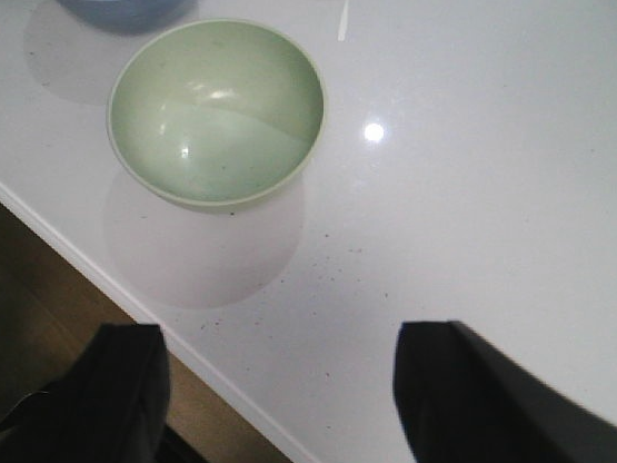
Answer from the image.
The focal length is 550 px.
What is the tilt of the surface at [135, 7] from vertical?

16°

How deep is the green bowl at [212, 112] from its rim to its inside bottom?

53 mm

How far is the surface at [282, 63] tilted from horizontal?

70°

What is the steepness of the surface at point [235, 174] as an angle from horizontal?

3°

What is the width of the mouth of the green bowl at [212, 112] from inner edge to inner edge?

123 mm

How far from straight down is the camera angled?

21°

